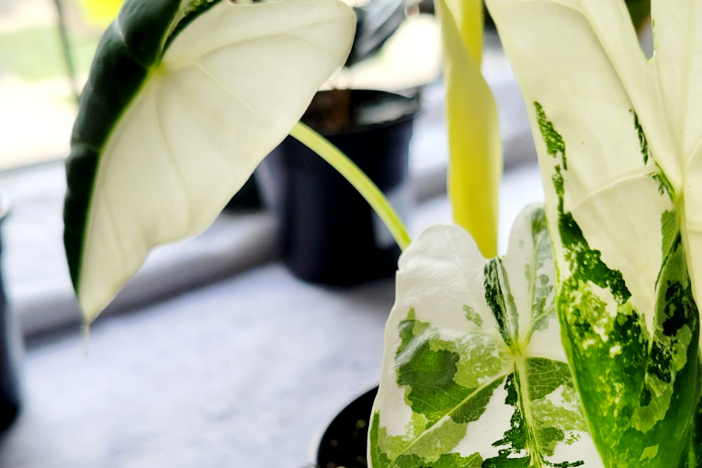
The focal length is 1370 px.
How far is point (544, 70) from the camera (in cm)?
28.9
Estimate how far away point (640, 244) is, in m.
0.29
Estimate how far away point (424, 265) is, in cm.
33.1
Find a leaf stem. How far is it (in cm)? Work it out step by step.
Location: (354, 179)
Endpoints: (299, 120), (411, 243)
Size in pixels = √((411 - 299)² + (243 - 120)²) = 166 px
Physical size ≈ 4.8 cm
Distance = focal length · physical size / size in pixels = 1370 · 4.8 / 166 = 39.6 cm
